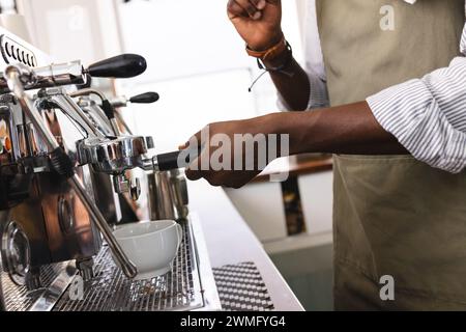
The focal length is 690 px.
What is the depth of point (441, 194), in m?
1.18
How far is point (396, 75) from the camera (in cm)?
121.0
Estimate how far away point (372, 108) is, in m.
0.99
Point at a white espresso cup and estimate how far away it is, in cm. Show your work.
Pixel: (150, 246)
Opposite edges: (120, 245), (179, 245)
Apparent size = 179 - 120 = 59 px
Real size ≈ 8.8 cm
Depth = focal length · real size / apparent size = 690 · 8.8 / 59 = 102.9 cm
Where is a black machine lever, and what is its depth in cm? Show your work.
Pixel: (119, 66)
Opposite edges: (86, 71), (146, 63)
Apparent size = √((146 - 86)² + (71 - 63)²) = 61 px
Real size ≈ 8.5 cm
Depth = focal length · real size / apparent size = 690 · 8.5 / 61 = 96.1 cm
